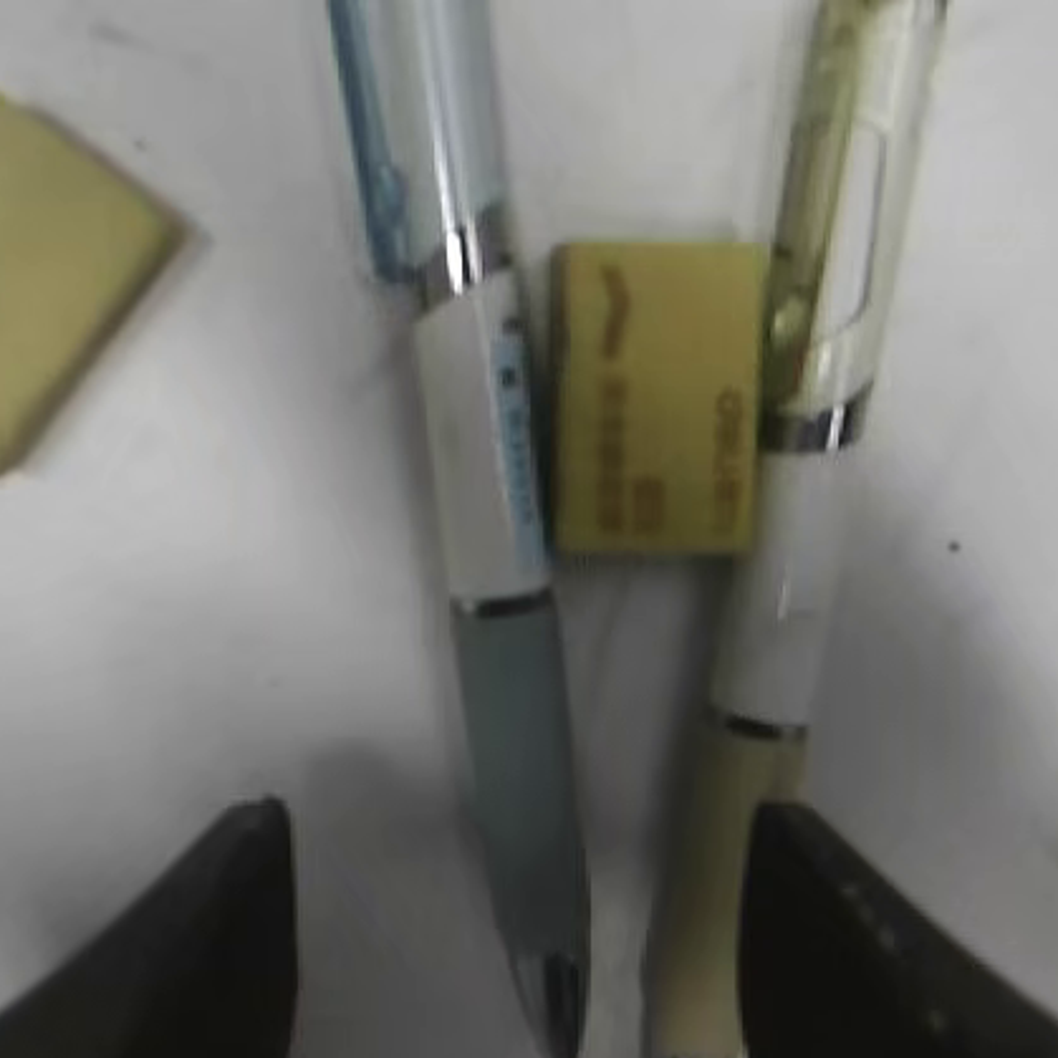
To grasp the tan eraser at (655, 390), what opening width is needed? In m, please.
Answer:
About 0.023 m.
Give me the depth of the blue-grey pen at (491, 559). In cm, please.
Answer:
13.7 cm, roughly.
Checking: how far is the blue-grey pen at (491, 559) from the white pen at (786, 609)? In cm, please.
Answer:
I'd say 3.5 cm.
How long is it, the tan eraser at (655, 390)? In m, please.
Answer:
Approximately 0.034 m.
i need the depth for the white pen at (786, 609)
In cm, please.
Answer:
The depth is 14.4 cm.
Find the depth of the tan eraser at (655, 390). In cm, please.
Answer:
It's roughly 13.6 cm from the lens.
